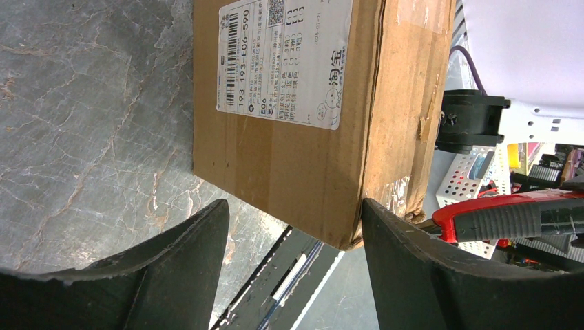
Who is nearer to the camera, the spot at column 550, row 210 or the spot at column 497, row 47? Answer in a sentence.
The spot at column 550, row 210 is closest.
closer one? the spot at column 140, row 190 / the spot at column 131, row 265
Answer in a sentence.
The spot at column 131, row 265 is nearer the lens.
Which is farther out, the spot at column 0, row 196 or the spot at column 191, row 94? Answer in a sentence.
The spot at column 191, row 94 lies farther out.
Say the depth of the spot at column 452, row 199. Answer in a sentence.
It's 0.640 meters away.
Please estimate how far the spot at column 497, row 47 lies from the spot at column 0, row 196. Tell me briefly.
Best guess: 0.812 meters.
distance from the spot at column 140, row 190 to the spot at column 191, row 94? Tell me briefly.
Estimated: 0.095 meters.
